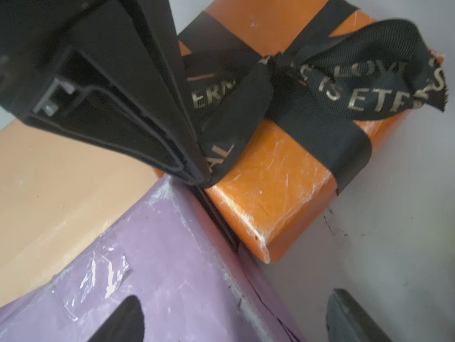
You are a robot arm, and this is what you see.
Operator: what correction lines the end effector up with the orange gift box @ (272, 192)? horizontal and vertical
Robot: 0.032 m to the right / 0.004 m up
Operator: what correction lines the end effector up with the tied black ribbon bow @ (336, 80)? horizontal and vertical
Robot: 0.065 m to the right / 0.052 m up
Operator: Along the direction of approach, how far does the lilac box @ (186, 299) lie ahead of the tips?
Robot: ~0.027 m
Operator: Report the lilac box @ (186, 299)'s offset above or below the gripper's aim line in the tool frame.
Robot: 0.035 m down
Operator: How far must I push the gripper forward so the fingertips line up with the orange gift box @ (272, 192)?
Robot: ~0.056 m
